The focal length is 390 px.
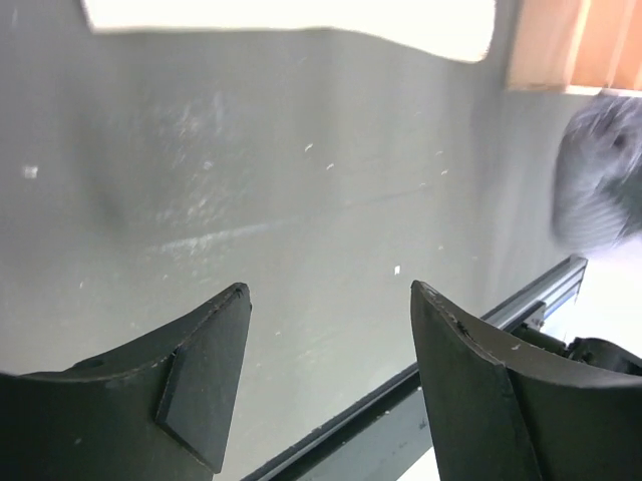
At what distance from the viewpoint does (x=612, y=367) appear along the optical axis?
0.459m

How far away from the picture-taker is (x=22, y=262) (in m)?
0.147

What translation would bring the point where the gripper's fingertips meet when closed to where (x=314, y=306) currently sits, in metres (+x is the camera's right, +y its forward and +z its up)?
(-0.009, 0.118, -0.025)

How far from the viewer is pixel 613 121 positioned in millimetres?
272

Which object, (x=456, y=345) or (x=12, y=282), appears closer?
(x=456, y=345)

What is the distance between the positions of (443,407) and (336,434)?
10.89 inches

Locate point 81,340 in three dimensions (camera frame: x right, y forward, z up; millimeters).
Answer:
(-108, 171, -44)

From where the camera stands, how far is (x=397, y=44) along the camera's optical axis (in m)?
0.244

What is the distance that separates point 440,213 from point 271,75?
0.203 m

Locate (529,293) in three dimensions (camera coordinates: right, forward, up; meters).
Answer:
(0.302, 0.578, -0.077)

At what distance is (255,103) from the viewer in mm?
191

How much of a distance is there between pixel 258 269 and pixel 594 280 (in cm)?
77.5

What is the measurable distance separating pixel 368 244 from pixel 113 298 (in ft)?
0.556

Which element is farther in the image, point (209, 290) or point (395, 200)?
point (395, 200)

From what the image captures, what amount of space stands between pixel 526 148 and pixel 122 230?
15.88 inches

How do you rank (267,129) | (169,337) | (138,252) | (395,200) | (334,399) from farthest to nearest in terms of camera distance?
(334,399), (395,200), (267,129), (138,252), (169,337)

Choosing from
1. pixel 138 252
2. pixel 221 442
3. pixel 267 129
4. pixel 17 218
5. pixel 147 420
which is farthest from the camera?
pixel 267 129

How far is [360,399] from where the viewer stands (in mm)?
348

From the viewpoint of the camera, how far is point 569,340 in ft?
2.668

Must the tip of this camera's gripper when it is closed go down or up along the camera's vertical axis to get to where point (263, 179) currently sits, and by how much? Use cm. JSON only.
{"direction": "up", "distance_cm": 5.2}

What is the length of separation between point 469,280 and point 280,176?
287 mm

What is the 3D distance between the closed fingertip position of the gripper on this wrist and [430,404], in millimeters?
53

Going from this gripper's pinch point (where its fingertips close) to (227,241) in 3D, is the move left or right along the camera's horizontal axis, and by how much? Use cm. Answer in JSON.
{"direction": "left", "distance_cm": 5.3}

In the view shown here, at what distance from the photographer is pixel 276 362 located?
25.9cm

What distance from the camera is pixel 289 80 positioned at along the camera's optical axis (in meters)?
0.200

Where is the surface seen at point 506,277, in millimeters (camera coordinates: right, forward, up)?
(228, 495, -46)
